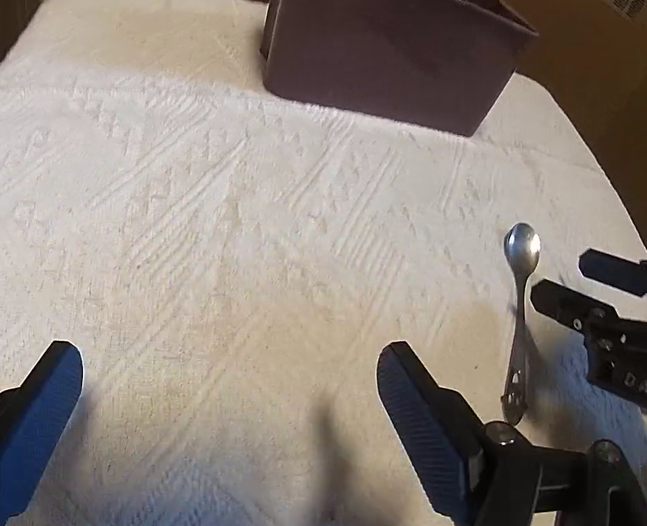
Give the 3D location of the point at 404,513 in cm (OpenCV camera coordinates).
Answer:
(3.9, 10.4, 15.5)

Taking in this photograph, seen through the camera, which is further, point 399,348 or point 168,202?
point 168,202

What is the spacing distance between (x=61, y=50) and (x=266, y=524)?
316 mm

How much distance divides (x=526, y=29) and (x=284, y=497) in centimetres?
31.5

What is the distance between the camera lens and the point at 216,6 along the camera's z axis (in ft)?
1.067

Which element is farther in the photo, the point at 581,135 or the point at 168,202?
the point at 581,135

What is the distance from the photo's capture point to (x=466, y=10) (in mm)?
227

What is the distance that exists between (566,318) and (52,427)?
8.27 inches

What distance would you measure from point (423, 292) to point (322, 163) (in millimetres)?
94

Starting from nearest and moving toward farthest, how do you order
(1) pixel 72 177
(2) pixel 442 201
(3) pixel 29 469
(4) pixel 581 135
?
1. (3) pixel 29 469
2. (1) pixel 72 177
3. (2) pixel 442 201
4. (4) pixel 581 135

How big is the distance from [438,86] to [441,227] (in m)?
0.106

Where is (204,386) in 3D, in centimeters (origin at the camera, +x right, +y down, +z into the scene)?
(-4.5, 4.9, 15.7)

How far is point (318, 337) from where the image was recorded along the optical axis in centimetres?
18.7

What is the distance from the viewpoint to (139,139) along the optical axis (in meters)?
0.212

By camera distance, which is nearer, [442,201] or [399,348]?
[399,348]

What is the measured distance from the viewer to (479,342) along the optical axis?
21.8 centimetres

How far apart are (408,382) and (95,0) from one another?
0.381m

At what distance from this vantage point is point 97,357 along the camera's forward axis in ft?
0.482

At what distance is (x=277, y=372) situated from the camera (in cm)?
17.1

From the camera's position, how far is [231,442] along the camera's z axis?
0.149 metres

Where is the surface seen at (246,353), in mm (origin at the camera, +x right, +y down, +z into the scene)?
(-31, 37, 171)

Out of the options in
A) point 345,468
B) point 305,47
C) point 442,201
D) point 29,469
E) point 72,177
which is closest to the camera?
point 29,469

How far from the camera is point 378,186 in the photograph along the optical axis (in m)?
0.255
